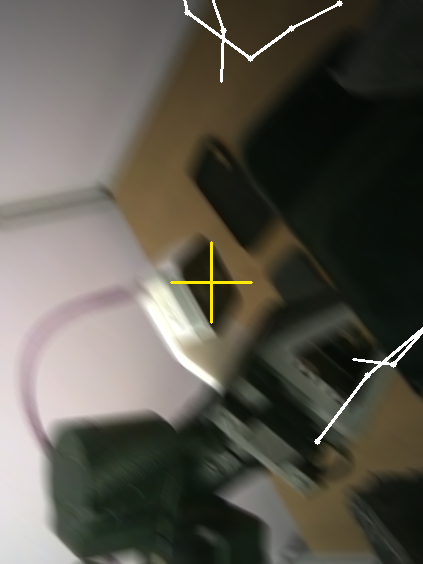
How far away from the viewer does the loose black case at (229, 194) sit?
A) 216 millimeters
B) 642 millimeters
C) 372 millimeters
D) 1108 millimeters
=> B)
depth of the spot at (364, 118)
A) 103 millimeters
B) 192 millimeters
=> B)
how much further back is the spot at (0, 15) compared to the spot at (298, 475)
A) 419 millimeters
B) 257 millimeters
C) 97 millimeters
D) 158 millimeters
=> B)
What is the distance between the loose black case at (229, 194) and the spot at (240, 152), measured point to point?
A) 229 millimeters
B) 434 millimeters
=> B)
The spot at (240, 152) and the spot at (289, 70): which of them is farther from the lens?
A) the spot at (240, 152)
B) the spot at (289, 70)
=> B)
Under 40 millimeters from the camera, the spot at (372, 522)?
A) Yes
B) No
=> B)
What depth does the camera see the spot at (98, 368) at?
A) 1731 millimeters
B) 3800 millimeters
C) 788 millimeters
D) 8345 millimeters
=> C)
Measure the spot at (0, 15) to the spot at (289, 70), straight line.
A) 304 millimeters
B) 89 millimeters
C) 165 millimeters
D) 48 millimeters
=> A)
